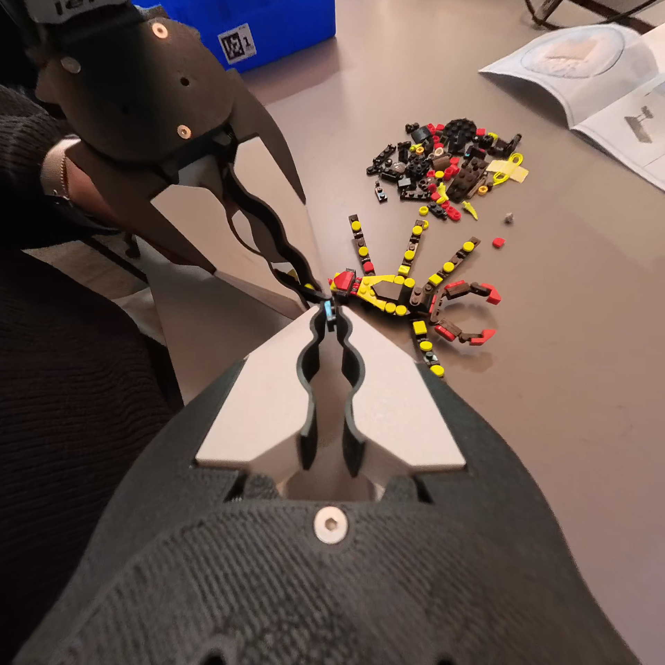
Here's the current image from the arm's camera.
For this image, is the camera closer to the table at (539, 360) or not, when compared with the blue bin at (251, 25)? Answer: yep
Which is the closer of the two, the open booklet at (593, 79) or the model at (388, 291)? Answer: the model
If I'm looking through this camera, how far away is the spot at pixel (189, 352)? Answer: 24.5 cm
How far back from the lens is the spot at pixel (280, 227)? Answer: 15.3 cm
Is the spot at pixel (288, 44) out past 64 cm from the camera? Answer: nope
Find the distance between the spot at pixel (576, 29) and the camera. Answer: 29.3 cm
